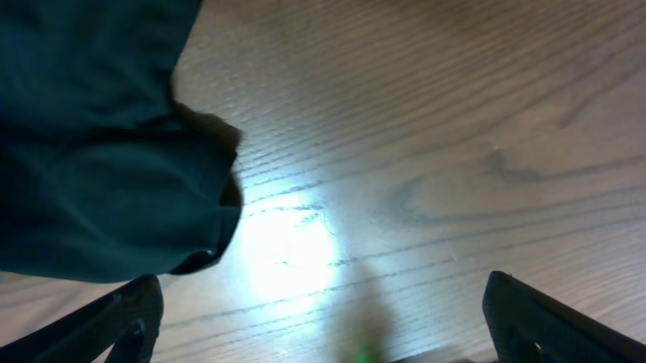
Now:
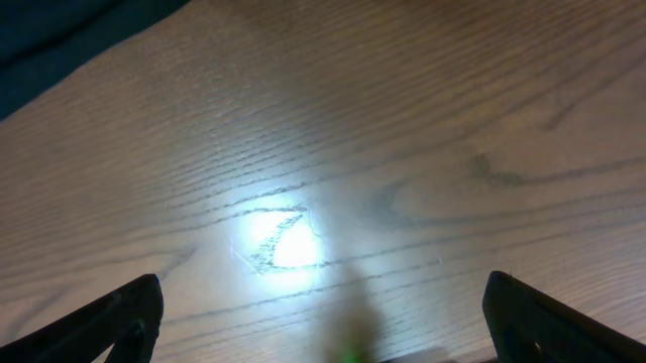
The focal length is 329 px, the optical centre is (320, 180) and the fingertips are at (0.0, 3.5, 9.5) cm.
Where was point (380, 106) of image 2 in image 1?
[396, 103]
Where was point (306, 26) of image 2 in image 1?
[324, 24]
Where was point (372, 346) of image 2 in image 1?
[386, 345]
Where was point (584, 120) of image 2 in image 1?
[601, 115]
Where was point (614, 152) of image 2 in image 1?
[630, 147]
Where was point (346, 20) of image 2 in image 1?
[364, 18]
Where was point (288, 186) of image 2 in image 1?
[303, 184]
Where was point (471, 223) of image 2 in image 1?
[486, 220]
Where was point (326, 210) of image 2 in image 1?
[341, 208]
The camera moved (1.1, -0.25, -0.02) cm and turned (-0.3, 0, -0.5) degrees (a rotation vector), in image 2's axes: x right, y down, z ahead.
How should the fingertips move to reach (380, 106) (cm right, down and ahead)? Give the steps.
Same point in image 1: (396, 103)
Lens distortion: small
Corrected for the turn = (396, 103) rotated by (0.3, 0, 0.5) degrees = (397, 102)
Parallax in x = 397 - 380 = 17 px
Pixels from centre = 397 - 320 = 77 px
Depth = (focal length * move right - pixels from centre * move ahead) / parallax = (329 * 1.1 - 77 * (-0.02)) / 17 = (361.9 - (-1.54)) / 17 = 363.44 / 17 = 21.4 cm
Right of the camera = (x - centre x) * depth / focal length = (380 - 320) * 21.4 / 329 = 3.9 cm
Down from the camera = (y - centre y) * depth / focal length = (106 - 180) * 21.4 / 329 = -4.8 cm
From the fingertips = (right, down, depth) - fingertips = (3.9, -4.8, 21.4) - (0.0, 3.5, 9.5) = (3.9, -8.3, 11.9) cm
Would the fingertips close on that exact spot? no
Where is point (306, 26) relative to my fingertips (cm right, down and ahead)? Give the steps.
Same point in image 1: (324, 24)
Lens distortion: small
Corrected for the turn = (324, 24) rotated by (0.3, 0, 0.5) degrees = (325, 22)
Parallax in x = 325 - 306 = 19 px
Pixels from centre = 325 - 320 = 5 px
Depth = (focal length * move right - pixels from centre * move ahead) / parallax = (329 * 1.1 - 5 * (-0.02)) / 19 = (361.9 - (-0.1)) / 19 = 362 / 19 = 19.1 cm
Right of the camera = (x - centre x) * depth / focal length = (306 - 320) * 19.1 / 329 = -0.8 cm
Down from the camera = (y - centre y) * depth / focal length = (26 - 180) * 19.1 / 329 = -8.9 cm
From the fingertips = (right, down, depth) - fingertips = (-0.8, -8.9, 19.1) - (0.0, 3.5, 9.5) = (-0.8, -12.4, 9.6) cm
Would the fingertips close on that exact spot? no
